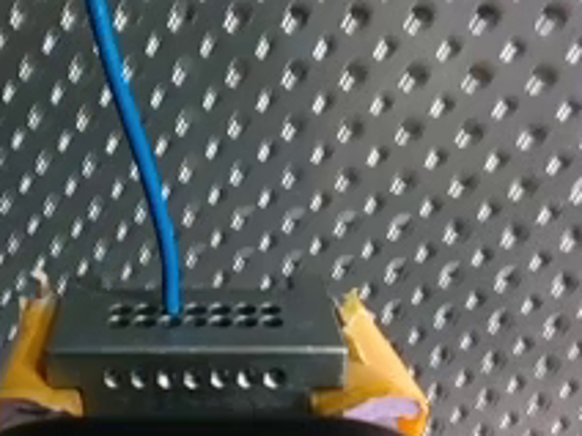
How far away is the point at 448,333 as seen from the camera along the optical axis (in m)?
0.35

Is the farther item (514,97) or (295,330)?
(514,97)

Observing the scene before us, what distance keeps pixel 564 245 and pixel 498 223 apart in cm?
2.5

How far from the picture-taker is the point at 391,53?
28.9cm

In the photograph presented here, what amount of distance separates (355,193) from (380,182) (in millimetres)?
10

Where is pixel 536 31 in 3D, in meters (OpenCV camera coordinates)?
(0.078, -0.060, 0.278)

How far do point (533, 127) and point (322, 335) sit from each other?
0.669 ft

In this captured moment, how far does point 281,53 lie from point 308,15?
0.052 feet

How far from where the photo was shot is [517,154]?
30.2cm

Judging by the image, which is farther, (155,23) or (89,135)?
(89,135)

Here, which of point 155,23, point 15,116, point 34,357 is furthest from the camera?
point 15,116

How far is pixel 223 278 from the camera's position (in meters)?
0.35

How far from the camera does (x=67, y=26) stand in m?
0.29

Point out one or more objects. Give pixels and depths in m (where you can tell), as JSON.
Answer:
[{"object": "grey connector", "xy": [201, 335], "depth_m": 0.116}, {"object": "blue cable", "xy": [124, 108]}]

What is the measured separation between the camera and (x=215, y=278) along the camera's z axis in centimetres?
34.7

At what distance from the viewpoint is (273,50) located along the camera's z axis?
291mm

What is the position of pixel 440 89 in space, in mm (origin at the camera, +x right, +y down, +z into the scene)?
(50, -44, 292)

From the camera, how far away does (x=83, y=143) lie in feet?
1.05
